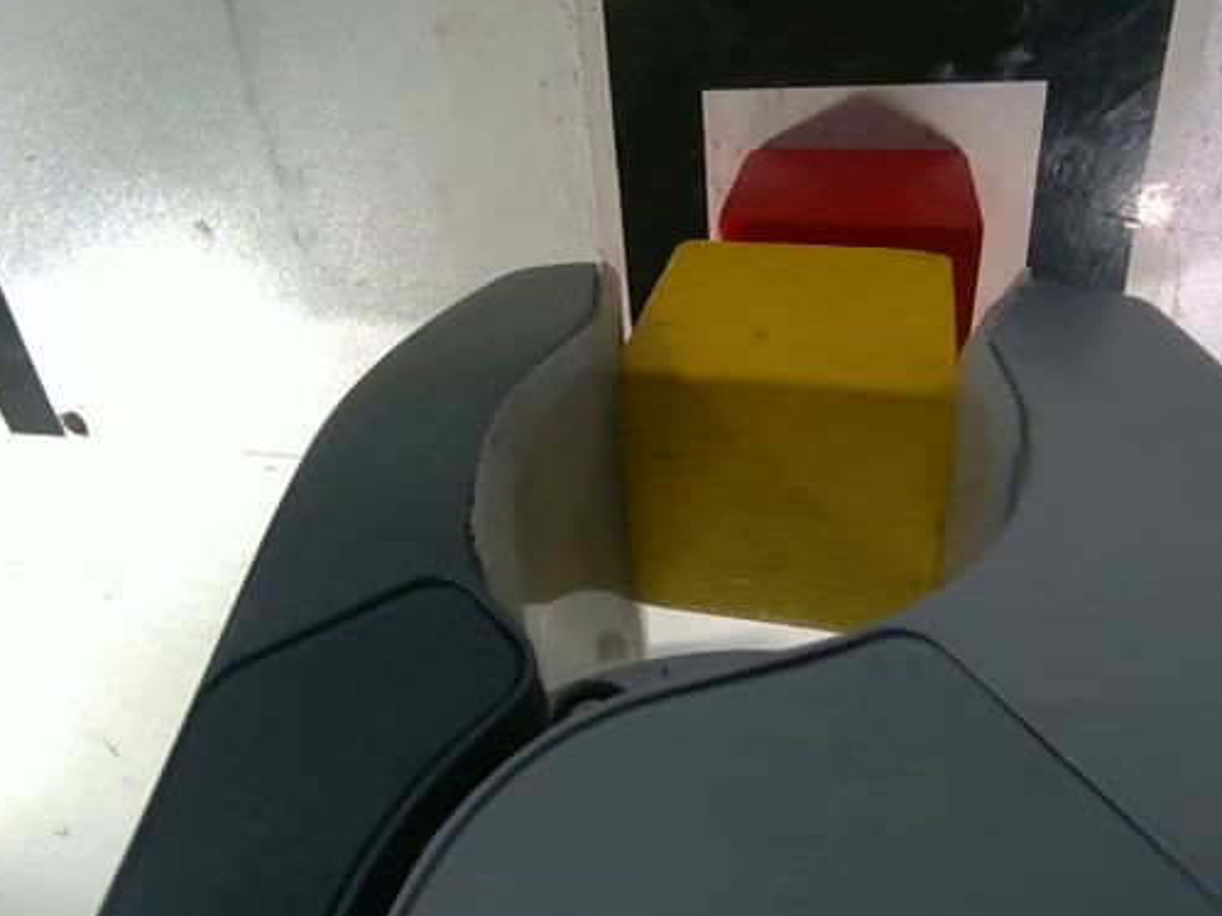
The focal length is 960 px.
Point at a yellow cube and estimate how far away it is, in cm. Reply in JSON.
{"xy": [787, 371], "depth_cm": 10.8}
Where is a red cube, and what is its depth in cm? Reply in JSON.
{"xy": [902, 199], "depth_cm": 15.2}
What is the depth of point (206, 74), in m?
0.203
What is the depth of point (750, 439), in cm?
11.0
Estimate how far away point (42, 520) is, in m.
0.290
